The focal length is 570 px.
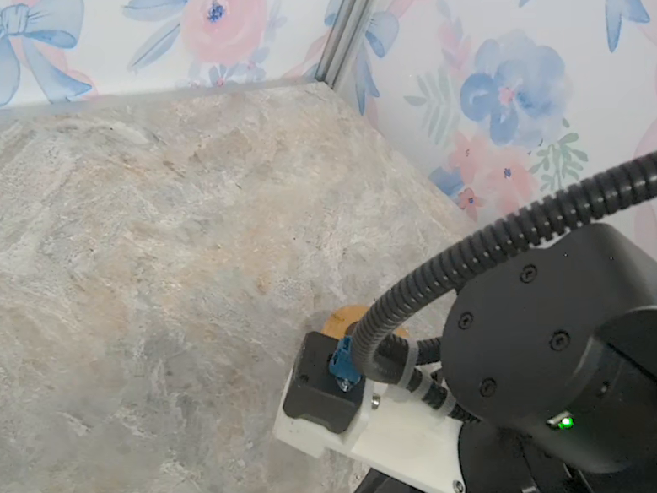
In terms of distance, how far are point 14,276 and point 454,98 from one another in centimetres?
64.5

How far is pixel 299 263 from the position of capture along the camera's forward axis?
0.605 meters

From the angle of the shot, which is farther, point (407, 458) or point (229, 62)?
point (229, 62)

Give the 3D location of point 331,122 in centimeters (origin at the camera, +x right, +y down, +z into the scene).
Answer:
(0.2, -16.8, 84.9)

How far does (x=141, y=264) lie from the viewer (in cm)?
51.8

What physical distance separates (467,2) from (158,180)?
0.501 meters

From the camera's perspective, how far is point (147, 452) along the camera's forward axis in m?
0.397

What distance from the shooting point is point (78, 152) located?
587mm

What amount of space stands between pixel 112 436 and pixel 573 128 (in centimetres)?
65.7

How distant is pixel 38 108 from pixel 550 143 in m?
0.638

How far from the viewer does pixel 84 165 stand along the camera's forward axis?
57.7 centimetres

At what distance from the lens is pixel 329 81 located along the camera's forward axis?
97.2 cm

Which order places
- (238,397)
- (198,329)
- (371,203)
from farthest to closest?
(371,203)
(198,329)
(238,397)

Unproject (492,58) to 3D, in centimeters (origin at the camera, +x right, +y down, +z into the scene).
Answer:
(22.8, -24.2, 81.3)

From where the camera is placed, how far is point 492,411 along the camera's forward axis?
0.589 feet

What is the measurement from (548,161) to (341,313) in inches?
16.50

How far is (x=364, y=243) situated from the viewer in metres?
0.676

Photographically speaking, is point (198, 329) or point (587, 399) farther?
point (198, 329)

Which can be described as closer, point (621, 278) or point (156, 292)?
point (621, 278)

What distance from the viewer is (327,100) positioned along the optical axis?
89.2cm

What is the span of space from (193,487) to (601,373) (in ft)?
1.028

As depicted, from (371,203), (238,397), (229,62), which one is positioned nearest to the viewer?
(238,397)

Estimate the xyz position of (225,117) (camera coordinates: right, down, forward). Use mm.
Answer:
(-136, -155, 744)
